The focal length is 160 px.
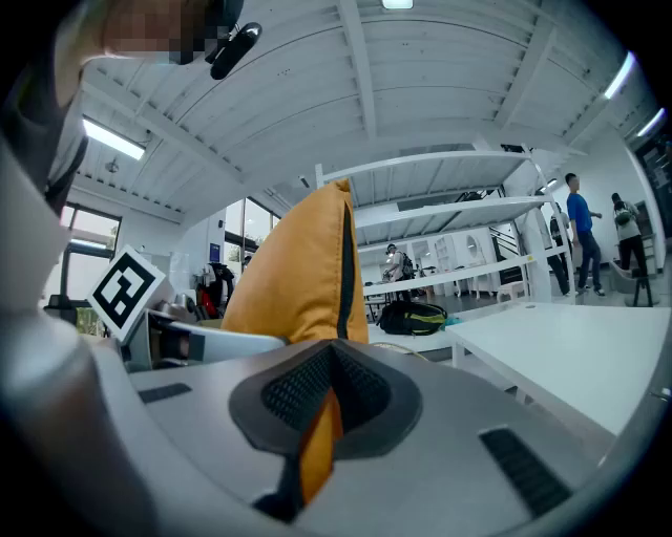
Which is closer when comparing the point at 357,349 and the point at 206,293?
the point at 357,349

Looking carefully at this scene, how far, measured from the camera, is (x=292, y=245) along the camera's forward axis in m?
0.15

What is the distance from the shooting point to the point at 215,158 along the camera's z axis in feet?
4.99

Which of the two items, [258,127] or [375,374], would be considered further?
[258,127]

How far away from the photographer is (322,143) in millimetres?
1707

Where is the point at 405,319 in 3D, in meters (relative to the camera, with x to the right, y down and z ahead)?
(0.462, 0.355, 0.959)

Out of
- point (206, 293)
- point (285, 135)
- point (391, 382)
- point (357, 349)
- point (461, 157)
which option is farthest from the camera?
point (206, 293)

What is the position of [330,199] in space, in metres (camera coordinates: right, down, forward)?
(-0.006, -0.075, 0.173)

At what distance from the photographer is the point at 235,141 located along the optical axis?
1.43 meters

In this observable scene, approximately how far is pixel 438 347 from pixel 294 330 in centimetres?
98.9

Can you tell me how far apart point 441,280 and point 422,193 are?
1.03 meters

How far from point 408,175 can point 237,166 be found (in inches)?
87.60

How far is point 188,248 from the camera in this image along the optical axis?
2.67 m

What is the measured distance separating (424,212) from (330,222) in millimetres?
942

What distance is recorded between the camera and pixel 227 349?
9.1 centimetres

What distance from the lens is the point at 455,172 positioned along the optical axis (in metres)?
1.05

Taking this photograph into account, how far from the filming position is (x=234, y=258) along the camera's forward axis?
4.32 metres

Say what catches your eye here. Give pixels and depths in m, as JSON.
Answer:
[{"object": "cushion", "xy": [299, 278], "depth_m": 0.128}]
